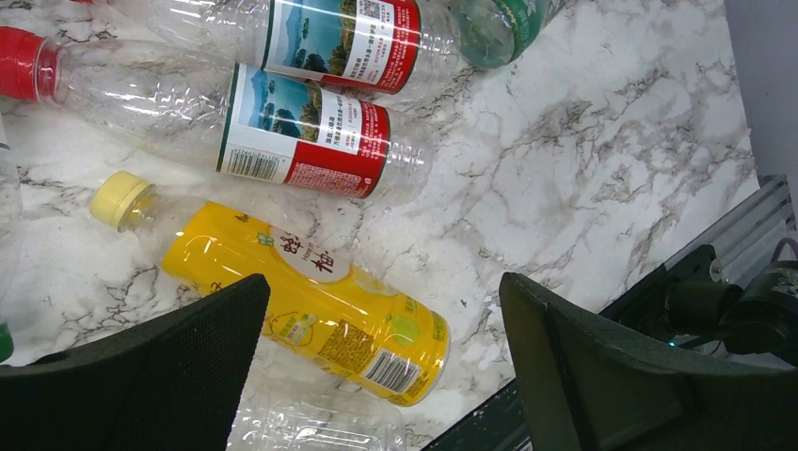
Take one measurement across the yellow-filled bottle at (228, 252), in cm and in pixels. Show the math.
Actual size ≈ 21.6 cm
Opposite edges: (106, 182), (439, 374)
Size in the image = √((439 - 106)² + (374 - 182)²) = 384 px
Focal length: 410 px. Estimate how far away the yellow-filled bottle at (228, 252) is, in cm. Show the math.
Distance from the camera = focal length · actual size / size in the image = 410 · 21.6 / 384 = 23.1 cm
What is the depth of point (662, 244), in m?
0.477
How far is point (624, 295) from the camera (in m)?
0.447
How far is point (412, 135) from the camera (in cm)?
25.8
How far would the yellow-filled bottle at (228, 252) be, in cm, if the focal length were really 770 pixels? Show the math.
Distance from the camera = focal length · actual size / size in the image = 770 · 21.6 / 384 = 43.3 cm
